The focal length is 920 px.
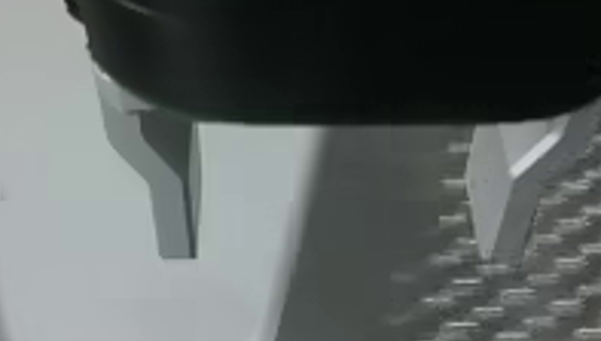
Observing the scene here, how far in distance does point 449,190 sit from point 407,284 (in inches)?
2.05

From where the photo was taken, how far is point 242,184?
1.310 feet

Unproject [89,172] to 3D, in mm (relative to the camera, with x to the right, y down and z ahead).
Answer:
(-91, 1, 399)

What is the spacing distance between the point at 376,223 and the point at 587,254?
0.286 feet

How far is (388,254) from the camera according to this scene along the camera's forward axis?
38.2 cm

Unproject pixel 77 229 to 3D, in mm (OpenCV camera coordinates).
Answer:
(-92, 25, 381)

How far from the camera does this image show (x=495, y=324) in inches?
14.39

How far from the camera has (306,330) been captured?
1.177 ft

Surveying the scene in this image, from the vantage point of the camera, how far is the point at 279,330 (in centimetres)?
35.8

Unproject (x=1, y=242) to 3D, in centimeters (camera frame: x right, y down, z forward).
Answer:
(-12.2, 2.9, 37.5)

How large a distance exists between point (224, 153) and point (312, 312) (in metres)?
0.087

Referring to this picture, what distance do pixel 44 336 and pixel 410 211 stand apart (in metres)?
0.158

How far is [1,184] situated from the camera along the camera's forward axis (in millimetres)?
392

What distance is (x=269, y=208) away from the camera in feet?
1.287

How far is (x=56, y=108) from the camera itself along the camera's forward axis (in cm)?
41.8

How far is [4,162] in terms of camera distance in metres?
0.399

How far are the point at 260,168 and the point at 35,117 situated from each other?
0.345 ft
